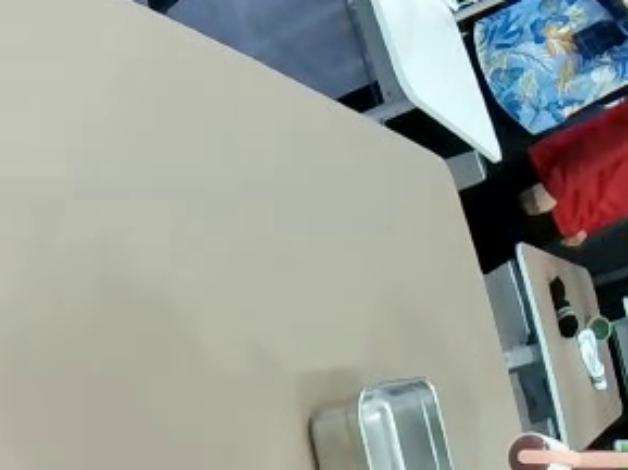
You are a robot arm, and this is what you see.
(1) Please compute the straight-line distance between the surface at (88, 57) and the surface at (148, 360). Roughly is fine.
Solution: 226 millimeters
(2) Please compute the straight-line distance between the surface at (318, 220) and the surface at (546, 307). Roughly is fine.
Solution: 1568 millimeters
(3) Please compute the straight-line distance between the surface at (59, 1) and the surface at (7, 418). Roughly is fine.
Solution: 317 millimeters
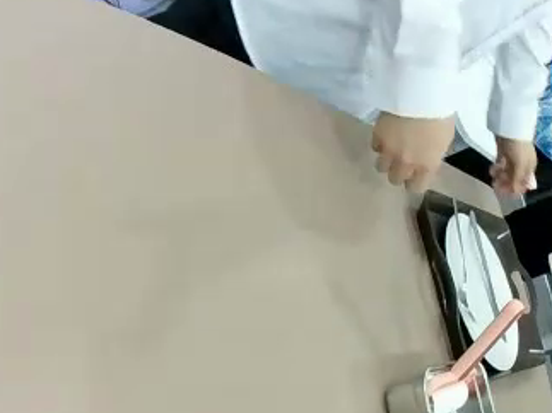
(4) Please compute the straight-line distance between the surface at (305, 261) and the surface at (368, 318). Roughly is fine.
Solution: 111 millimeters
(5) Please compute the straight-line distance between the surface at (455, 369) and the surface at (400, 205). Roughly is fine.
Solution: 266 millimeters
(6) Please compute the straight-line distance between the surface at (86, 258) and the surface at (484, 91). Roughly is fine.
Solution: 1381 millimeters
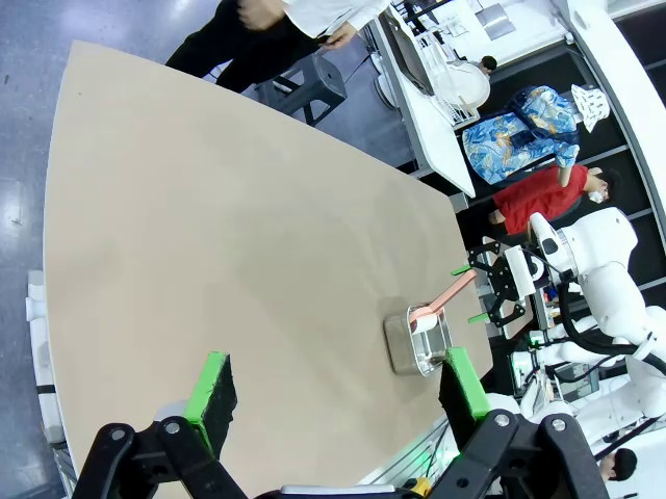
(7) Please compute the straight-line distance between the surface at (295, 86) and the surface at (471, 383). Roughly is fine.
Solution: 2168 millimeters
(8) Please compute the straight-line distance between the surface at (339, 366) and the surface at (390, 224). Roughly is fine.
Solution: 371 millimeters
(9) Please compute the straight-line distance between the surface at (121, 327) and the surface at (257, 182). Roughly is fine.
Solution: 278 millimeters
